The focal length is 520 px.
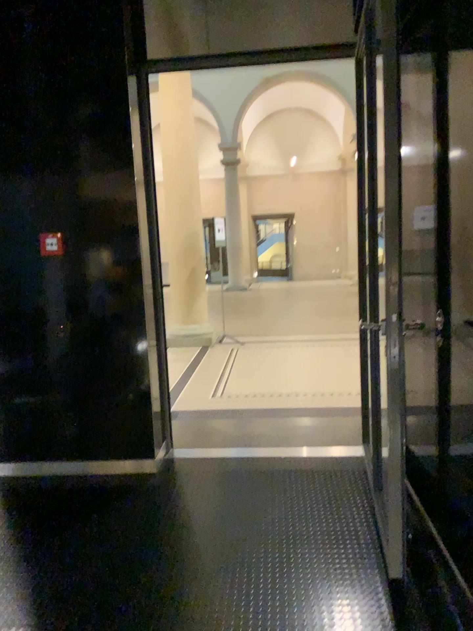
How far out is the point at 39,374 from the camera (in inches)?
130

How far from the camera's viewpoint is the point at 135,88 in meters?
3.07

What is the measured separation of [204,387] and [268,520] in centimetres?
229

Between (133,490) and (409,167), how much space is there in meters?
2.36

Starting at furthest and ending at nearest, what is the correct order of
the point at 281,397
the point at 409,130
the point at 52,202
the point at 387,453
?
the point at 281,397 > the point at 52,202 > the point at 409,130 > the point at 387,453

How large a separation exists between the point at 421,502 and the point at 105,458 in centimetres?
190

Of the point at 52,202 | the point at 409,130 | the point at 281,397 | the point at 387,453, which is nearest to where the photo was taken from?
the point at 387,453

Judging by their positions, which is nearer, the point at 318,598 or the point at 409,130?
the point at 318,598

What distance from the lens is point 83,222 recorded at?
10.3 ft

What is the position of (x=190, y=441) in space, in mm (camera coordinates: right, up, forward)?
(-337, -975, 3859)

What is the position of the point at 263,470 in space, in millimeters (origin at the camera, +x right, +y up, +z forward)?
(175, -1007, 3260)

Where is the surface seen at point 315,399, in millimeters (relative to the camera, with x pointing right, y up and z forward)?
(687, -780, 4516)

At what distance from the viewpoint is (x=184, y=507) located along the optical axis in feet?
9.44

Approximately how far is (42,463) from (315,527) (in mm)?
1796

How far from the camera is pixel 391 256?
197 cm

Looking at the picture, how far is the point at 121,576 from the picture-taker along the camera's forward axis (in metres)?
2.35

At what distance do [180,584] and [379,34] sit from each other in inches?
105

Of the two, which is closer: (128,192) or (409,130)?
(409,130)

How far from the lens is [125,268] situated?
126 inches

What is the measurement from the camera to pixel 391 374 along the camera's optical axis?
2.04m

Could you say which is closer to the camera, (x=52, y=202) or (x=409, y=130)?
(x=409, y=130)

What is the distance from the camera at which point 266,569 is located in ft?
7.65

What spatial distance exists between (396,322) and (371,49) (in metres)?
1.41
